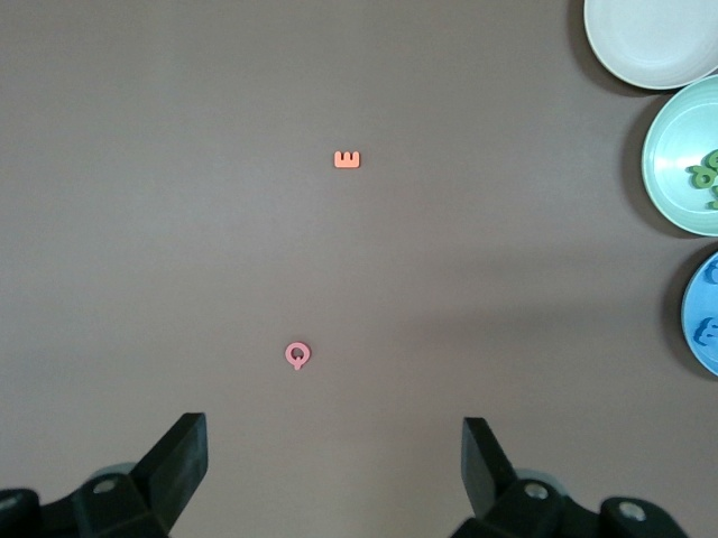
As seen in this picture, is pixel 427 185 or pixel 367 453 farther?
pixel 367 453

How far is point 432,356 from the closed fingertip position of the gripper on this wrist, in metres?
0.451

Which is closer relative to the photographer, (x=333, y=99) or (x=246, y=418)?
(x=333, y=99)

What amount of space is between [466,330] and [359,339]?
0.480 feet

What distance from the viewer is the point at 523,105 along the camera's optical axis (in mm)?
560

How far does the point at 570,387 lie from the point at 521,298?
0.145 meters

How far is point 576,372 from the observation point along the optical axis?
0.597m

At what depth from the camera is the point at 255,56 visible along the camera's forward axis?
562mm

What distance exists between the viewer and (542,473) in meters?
0.614

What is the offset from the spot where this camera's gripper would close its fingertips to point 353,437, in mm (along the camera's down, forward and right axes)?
(171, 452, -2)

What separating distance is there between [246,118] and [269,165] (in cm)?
6.8

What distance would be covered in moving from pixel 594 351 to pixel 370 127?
429 millimetres

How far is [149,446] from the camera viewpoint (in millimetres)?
626

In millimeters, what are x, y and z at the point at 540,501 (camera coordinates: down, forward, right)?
(53, 100, 41)

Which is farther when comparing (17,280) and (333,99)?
(17,280)

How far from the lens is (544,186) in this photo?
22.45 inches

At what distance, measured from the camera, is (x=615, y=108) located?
0.557 metres

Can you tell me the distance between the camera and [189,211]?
58.6 cm

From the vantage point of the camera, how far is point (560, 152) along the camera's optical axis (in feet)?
1.854

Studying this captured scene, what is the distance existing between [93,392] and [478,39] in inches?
28.15

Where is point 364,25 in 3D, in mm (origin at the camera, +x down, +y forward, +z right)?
(-319, 554, 2)

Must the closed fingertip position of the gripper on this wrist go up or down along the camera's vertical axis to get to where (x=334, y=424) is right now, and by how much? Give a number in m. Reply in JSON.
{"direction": "down", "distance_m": 0.151}

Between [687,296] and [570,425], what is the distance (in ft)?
0.751

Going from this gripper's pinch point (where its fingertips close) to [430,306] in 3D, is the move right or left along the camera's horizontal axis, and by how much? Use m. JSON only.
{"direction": "right", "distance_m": 0.102}

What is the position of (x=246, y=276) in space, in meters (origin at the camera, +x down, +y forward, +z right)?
(0.003, 0.594, -0.159)
